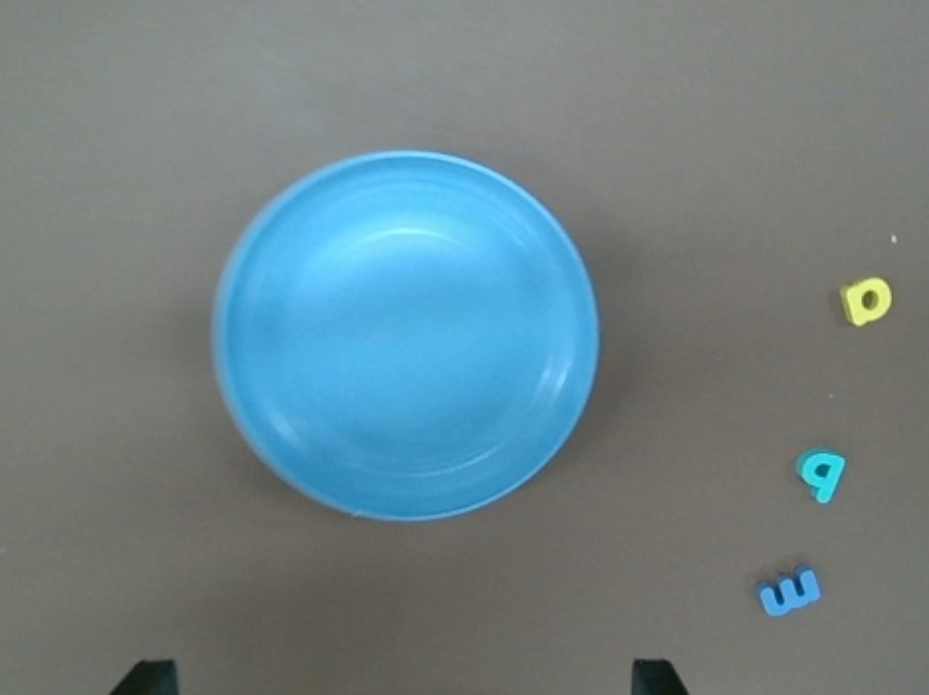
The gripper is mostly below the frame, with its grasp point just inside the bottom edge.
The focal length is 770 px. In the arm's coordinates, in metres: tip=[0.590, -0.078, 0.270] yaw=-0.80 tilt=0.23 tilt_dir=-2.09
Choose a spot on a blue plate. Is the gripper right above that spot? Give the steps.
Blue plate: pixel (407, 327)
Spot straight below the gripper: (404, 354)
Gap right in the image ≈ 0.002 m
Gap up in the image ≈ 0.015 m
Image right, in the arm's axes = (cos(yaw), sin(yaw)) = (cos(-0.80), sin(-0.80)) = (0.697, -0.717)
Image up, in the arm's axes = (-sin(yaw), cos(yaw)) = (0.717, 0.697)
Move = gap right × image right + gap up × image up = 0.002 × (0.697, -0.717) + 0.015 × (0.717, 0.697) = (0.012, 0.009) m
New position = tip + move = (0.590, -0.078) + (0.012, 0.009) = (0.602, -0.069) m
Length of the move = √(0.012² + 0.009²) = 0.015 m
Lined up (within 0.02 m)? 0.015 < 0.02, so yes
